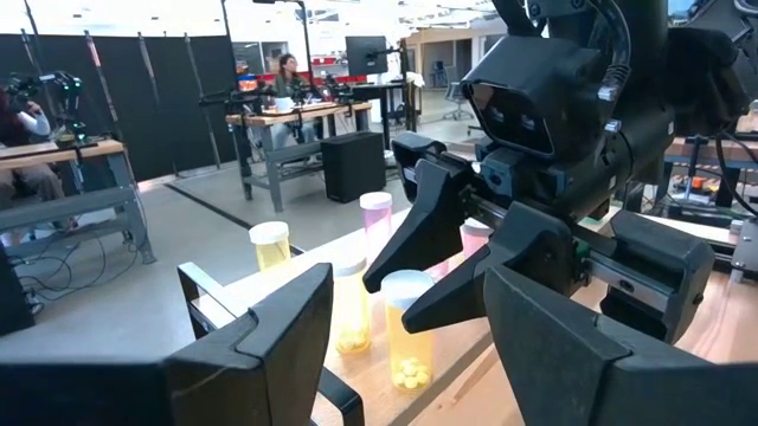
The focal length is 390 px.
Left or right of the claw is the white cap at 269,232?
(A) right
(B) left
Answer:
(B)
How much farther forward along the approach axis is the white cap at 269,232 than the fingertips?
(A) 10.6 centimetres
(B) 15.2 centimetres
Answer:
(B)
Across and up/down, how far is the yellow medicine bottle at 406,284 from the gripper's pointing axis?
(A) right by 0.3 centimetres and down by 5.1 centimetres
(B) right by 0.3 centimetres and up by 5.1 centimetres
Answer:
(A)
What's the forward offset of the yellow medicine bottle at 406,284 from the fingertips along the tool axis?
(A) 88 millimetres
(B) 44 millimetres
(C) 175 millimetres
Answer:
(A)
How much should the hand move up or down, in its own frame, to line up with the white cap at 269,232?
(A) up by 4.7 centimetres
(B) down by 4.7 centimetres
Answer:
(B)
